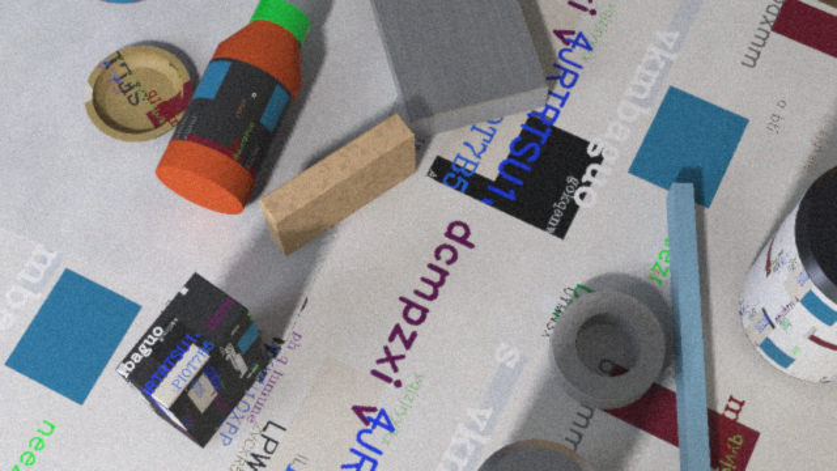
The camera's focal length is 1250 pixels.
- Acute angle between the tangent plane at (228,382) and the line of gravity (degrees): 0
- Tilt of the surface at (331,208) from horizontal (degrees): 90
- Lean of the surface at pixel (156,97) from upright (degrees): 90
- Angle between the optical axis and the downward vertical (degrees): 21
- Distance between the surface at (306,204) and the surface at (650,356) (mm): 180
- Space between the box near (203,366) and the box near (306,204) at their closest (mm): 47
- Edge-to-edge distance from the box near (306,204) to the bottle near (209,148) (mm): 13
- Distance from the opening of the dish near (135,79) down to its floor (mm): 6
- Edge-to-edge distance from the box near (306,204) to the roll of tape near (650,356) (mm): 108
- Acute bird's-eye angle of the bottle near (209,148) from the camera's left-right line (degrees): 69
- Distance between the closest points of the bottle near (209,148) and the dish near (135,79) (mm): 11
